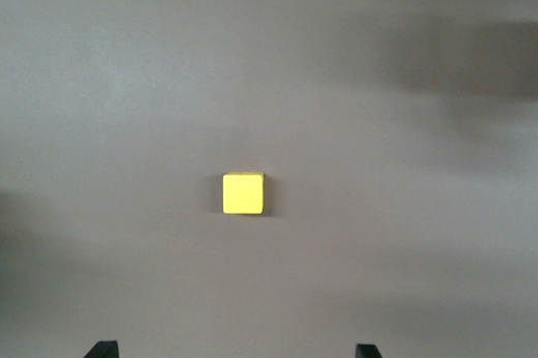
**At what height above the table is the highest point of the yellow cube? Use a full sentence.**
Measured up from the table, the highest point of the yellow cube is at 2 inches.

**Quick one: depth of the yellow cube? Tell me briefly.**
The depth of the yellow cube is 20 inches.

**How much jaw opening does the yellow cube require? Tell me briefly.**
The true width of the yellow cube is 2 inches.

